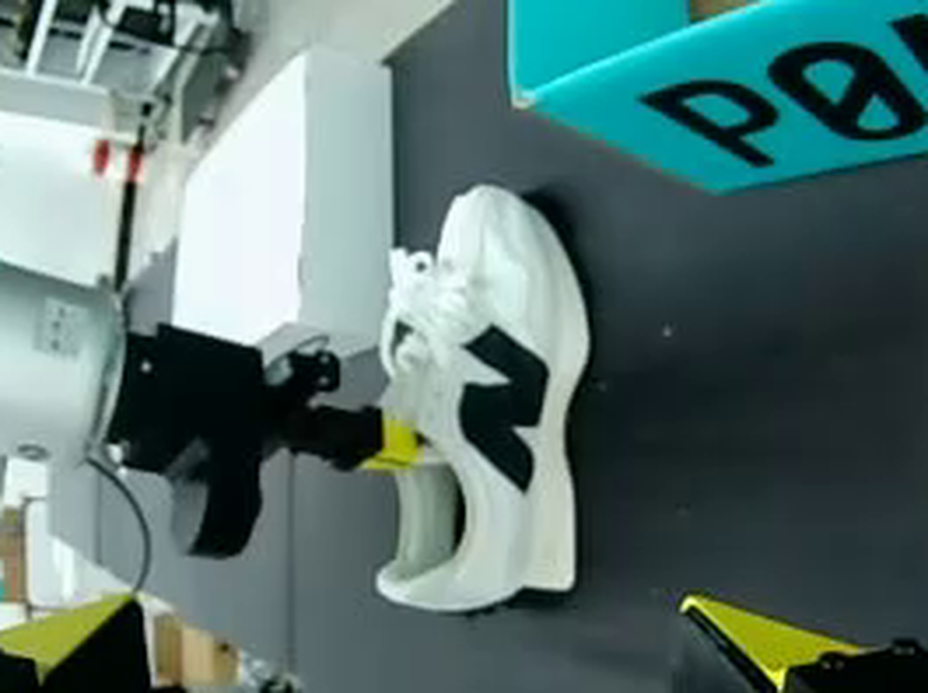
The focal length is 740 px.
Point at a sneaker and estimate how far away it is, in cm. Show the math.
Position in the image: (485, 348)
Edge pixels: (481, 607), (487, 187)
Size in pixels = √((487 − 481)² + (607 − 187)²) = 420 px
Physical size ≈ 28.1 cm
Depth = focal length × physical size ÷ size in pixels = 740 × 28.1 ÷ 420 = 49.5 cm
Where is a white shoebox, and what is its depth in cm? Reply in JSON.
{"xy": [288, 204], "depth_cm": 66.2}
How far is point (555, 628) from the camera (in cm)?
47.5
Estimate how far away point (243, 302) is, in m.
0.733
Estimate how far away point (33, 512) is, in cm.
389.4
